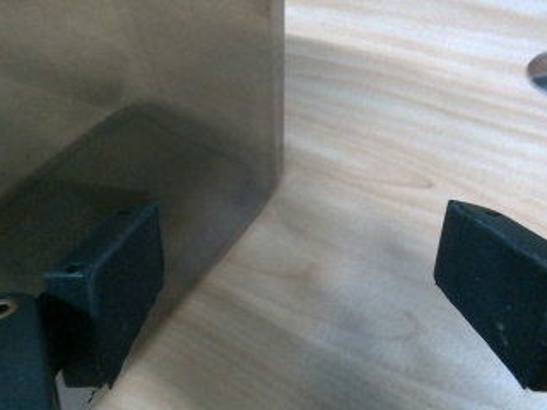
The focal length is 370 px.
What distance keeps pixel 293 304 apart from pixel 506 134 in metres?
0.130

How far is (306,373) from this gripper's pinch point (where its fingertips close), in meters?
0.051

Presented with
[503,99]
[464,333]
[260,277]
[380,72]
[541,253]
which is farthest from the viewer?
[380,72]

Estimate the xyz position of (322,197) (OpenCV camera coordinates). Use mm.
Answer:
(22, -3, 167)

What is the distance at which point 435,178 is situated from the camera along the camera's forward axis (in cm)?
16.6

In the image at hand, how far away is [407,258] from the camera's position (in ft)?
0.475

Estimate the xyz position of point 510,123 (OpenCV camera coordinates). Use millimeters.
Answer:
(114, -39, 180)

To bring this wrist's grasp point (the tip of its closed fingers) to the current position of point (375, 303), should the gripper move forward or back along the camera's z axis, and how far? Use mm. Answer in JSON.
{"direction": "forward", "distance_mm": 23}

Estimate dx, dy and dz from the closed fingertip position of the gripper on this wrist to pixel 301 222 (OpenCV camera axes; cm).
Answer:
(0.7, 0.1, 4.8)

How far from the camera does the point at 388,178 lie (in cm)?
16.9

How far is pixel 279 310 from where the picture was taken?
13.8 centimetres

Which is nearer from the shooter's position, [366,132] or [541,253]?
[541,253]

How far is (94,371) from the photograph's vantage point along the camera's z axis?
6.7cm

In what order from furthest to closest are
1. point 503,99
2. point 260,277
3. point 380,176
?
point 503,99, point 380,176, point 260,277

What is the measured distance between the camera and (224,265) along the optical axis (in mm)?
152

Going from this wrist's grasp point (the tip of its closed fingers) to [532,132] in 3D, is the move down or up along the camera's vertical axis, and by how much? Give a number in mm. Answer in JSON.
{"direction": "up", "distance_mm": 40}

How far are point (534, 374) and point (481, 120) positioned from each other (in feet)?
0.480

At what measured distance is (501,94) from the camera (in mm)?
193

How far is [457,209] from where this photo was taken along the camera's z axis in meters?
0.092

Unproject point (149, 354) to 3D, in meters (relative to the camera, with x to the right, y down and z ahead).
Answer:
(-0.045, 0.055, 0.134)

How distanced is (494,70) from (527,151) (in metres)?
0.061

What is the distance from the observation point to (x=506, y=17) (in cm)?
23.4

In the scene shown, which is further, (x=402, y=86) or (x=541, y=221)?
(x=402, y=86)

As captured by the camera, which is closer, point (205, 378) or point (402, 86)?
point (205, 378)

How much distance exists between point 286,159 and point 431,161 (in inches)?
2.65

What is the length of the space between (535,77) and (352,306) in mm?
180

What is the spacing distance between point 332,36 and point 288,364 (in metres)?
0.206
